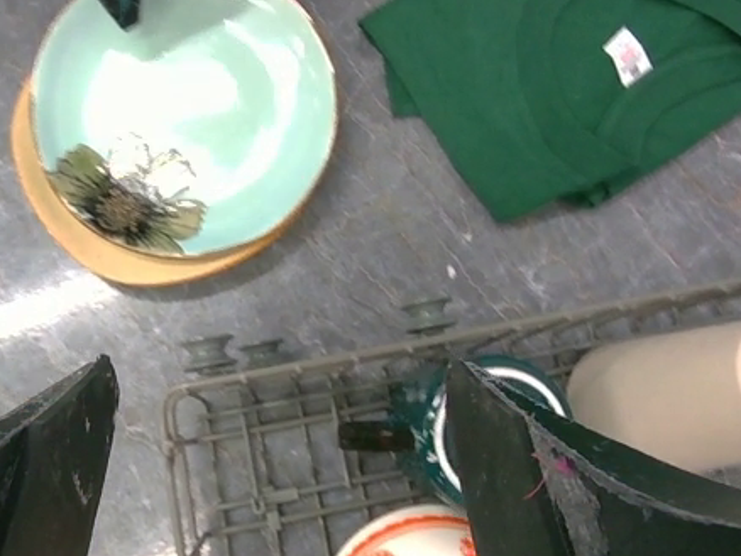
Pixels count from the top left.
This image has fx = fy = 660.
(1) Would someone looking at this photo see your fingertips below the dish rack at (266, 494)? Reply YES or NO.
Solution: NO.
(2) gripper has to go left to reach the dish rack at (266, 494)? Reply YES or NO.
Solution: YES
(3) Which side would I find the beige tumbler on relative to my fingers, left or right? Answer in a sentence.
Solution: With the gripper as reference, the beige tumbler sits to the right.
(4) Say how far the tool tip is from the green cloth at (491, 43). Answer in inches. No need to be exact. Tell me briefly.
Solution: Distance from the fingertips to the green cloth: 15 in.
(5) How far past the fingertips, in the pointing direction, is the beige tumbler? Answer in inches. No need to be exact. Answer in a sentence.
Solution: The forward distance from the fingertips along the gripper's pointing direction to the beige tumbler is 3 in.
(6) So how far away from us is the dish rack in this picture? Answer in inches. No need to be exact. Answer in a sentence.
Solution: The dish rack is at a depth of 16 in.
